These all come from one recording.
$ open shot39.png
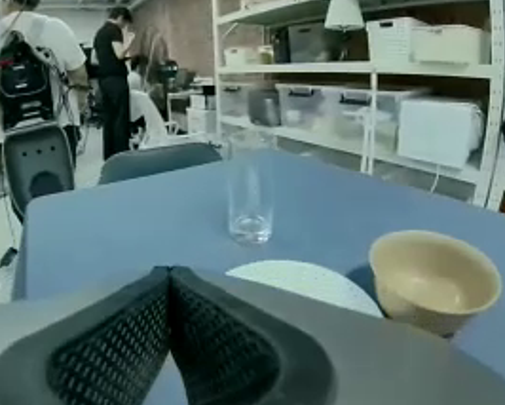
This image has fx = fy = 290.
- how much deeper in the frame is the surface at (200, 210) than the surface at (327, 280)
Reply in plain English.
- The additional distance from the camera to the surface at (200, 210), beyond the surface at (327, 280), is 14.7 centimeters.
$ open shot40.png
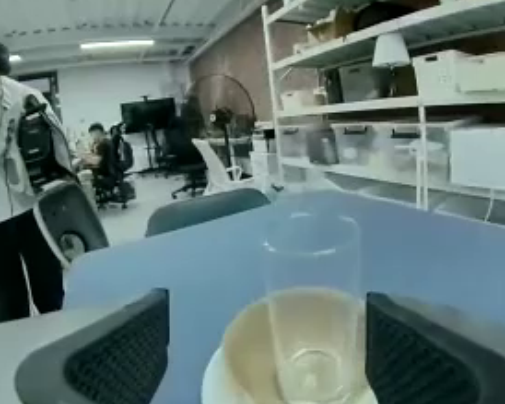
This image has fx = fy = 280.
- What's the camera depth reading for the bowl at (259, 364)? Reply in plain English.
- The z-distance from the camera to the bowl at (259, 364) is 18.4 centimeters.
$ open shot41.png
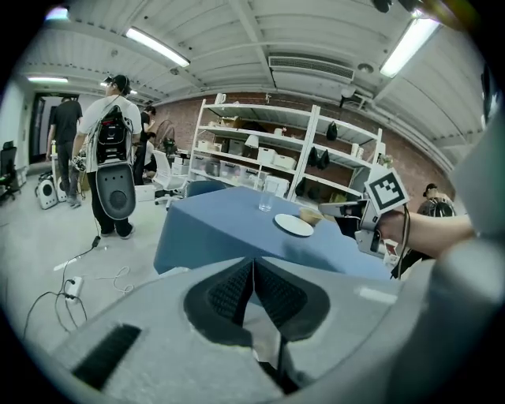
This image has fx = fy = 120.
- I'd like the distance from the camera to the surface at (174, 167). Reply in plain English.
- The estimated depth of the surface at (174, 167) from the camera is 245.8 centimeters.
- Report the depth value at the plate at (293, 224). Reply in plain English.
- In this image, the depth of the plate at (293, 224) is roughly 42.9 centimeters.
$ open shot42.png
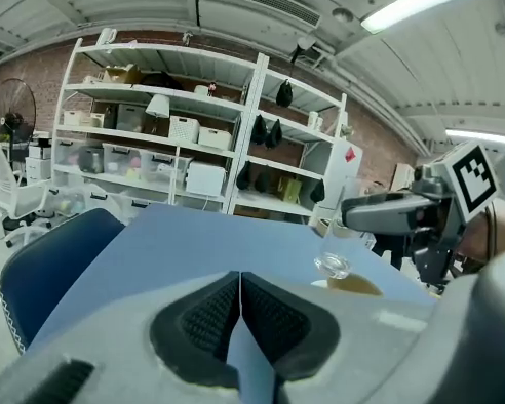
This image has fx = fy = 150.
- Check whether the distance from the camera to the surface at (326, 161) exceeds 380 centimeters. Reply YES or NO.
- NO
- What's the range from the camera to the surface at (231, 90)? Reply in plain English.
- In camera coordinates, the surface at (231, 90) has a depth of 165.0 centimeters.
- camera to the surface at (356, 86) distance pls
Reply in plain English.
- The z-distance from the camera to the surface at (356, 86) is 176.0 centimeters.
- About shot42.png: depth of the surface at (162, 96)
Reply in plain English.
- The surface at (162, 96) sits 102.0 centimeters from the camera.
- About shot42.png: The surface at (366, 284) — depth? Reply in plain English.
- The camera sees the surface at (366, 284) at a depth of 22.5 centimeters.
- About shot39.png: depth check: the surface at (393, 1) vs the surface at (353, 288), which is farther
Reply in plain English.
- Of the surface at (393, 1) and the surface at (353, 288), the one farther from the camera is the surface at (393, 1).
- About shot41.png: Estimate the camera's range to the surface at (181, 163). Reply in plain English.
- Along the camera's viewing axis, the surface at (181, 163) is 239.4 centimeters out.
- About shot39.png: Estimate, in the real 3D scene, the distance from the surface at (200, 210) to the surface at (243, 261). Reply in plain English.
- Taking depth into account, the surface at (200, 210) and the surface at (243, 261) are 13.8 centimeters apart.
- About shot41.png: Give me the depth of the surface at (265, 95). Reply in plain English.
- The distance from the camera to the surface at (265, 95) comes out to 200.4 centimeters.
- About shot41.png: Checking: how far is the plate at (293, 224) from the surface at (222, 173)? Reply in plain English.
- Taking depth into account, the plate at (293, 224) and the surface at (222, 173) are 177.5 centimeters apart.
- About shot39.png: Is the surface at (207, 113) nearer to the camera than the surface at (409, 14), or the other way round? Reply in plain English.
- Of the surface at (409, 14) and the surface at (207, 113), nearest the camera position is the surface at (409, 14).
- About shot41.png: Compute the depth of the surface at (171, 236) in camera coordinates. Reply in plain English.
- The camera sees the surface at (171, 236) at a depth of 34.4 centimeters.
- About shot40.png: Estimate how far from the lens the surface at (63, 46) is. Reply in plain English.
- The depth of the surface at (63, 46) is 382.1 centimeters.
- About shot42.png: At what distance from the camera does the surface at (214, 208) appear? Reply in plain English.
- The distance between the lens and the surface at (214, 208) is 147.7 centimeters.
